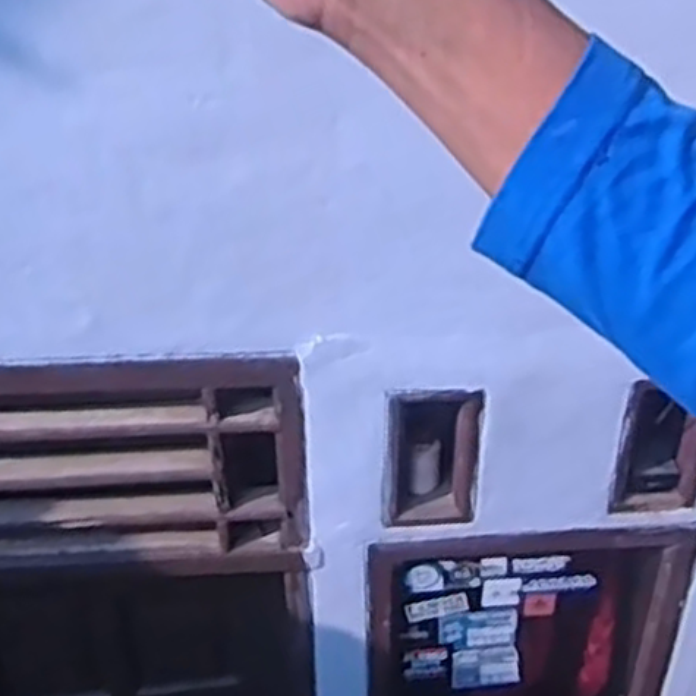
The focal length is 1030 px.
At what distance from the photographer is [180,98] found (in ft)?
3.689

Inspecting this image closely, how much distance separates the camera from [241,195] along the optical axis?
119.2cm

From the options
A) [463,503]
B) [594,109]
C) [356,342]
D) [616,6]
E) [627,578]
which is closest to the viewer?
[594,109]

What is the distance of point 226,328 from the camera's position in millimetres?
1298

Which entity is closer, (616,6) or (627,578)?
(616,6)

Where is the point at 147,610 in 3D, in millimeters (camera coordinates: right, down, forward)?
(-313, 413, 1619)

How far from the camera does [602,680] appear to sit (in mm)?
1746

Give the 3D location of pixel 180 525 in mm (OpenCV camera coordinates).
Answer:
(-238, 256, 1483)

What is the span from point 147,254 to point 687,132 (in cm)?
98.1

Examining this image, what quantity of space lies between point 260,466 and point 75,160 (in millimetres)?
610

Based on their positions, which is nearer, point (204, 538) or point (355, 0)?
point (355, 0)

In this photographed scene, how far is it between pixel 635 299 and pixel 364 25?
124mm

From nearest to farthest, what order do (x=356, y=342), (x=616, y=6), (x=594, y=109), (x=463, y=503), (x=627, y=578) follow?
(x=594, y=109) < (x=616, y=6) < (x=356, y=342) < (x=463, y=503) < (x=627, y=578)

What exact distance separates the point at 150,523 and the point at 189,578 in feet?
0.405

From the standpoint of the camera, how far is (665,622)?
5.238 feet

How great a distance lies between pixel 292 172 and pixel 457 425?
17.02 inches

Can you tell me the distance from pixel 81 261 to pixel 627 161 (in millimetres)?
1004

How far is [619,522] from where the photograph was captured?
151.6cm

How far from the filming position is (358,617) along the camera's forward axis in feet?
5.140

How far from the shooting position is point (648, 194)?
1.033 feet

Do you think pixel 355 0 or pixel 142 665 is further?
pixel 142 665

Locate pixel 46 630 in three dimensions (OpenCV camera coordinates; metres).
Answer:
(-0.469, 0.443, 1.623)

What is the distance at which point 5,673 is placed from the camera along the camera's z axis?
1654mm
